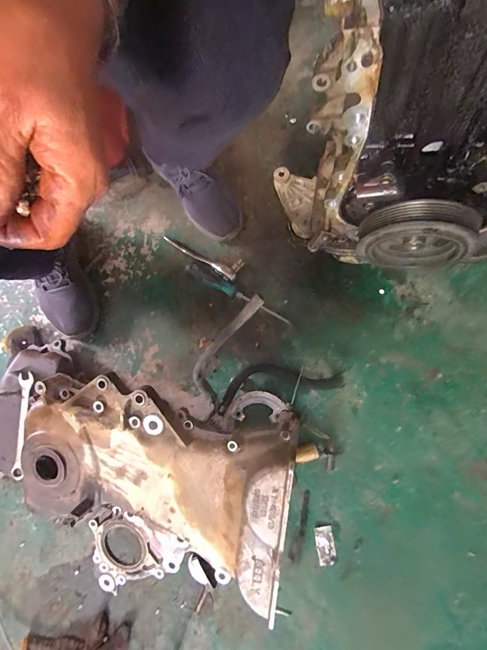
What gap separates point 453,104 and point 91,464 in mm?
572

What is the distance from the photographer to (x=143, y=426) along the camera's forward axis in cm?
42.4

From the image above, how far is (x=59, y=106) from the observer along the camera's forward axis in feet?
0.46

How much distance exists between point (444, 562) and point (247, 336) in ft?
1.65

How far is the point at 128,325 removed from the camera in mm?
613

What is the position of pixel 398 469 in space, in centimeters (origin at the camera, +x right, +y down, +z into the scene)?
(26.6, 24.8, 54.6)

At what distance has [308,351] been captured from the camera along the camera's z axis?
582 millimetres

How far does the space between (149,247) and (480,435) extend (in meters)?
0.71

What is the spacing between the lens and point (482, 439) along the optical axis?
22.28 inches

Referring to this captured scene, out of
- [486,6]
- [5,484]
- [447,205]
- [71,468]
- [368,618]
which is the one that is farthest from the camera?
[5,484]

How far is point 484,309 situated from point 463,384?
0.15 meters

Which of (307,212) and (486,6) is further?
(307,212)

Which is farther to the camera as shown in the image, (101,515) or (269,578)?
(101,515)

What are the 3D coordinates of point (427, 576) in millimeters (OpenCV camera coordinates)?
(305, 417, 526)

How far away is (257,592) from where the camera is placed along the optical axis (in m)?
0.36

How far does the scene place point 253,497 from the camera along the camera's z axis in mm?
344

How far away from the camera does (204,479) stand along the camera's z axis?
39.8 cm

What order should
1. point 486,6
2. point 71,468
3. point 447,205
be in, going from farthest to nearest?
point 71,468 → point 447,205 → point 486,6

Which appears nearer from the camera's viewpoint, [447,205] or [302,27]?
[447,205]

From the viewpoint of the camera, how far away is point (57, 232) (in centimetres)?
16.6

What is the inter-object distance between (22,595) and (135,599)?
189mm

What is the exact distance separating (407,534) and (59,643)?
1.976 ft

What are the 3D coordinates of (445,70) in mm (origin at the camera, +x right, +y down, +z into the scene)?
(154, -194, 242)
